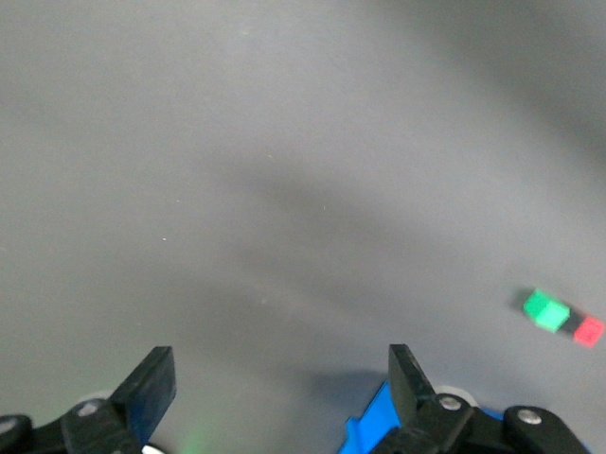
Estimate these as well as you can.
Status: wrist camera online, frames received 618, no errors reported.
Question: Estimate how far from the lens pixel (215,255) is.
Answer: 486 millimetres.

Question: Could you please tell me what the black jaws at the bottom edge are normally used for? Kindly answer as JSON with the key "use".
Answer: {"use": "gripping and holding objects"}

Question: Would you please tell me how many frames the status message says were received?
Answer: 618 frames

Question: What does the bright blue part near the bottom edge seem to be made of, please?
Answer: It seems to be plastic.

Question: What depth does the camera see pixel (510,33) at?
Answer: 401 millimetres.

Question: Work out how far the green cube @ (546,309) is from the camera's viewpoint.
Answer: 518 millimetres.

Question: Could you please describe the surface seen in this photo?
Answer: It is a plain, smooth grey surface with soft shadows and a few tiny specks.

